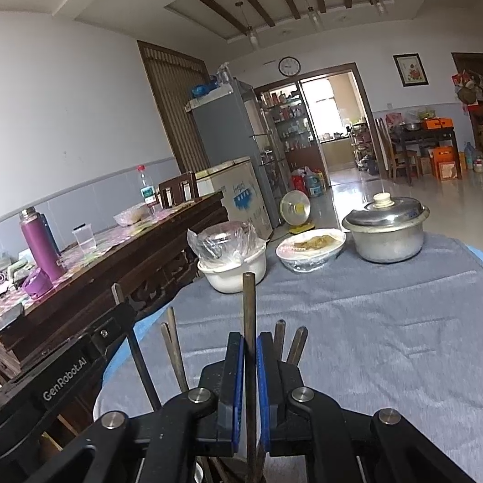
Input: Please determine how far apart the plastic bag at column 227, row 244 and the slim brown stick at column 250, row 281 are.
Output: 539 mm
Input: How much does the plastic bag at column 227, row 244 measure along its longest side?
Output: 169 mm
